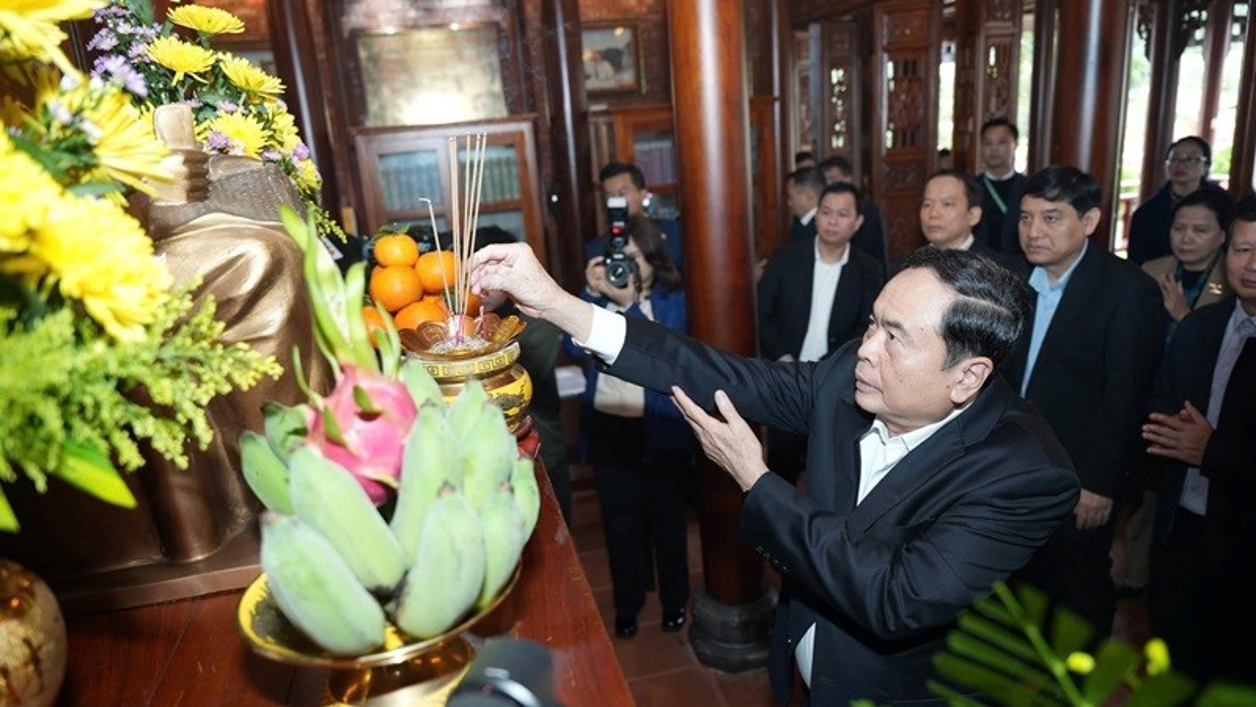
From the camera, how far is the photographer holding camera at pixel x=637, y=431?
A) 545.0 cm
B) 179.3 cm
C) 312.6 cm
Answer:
C)
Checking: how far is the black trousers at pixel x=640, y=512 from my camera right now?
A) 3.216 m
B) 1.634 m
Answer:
A)
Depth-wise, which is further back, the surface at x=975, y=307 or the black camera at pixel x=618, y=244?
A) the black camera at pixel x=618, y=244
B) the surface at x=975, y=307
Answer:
A)
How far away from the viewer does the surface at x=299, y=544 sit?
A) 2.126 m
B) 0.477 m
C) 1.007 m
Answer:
C)
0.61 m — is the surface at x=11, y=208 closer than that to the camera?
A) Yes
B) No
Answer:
B)
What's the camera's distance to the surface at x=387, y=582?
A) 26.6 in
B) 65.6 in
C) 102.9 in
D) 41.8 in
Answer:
D)
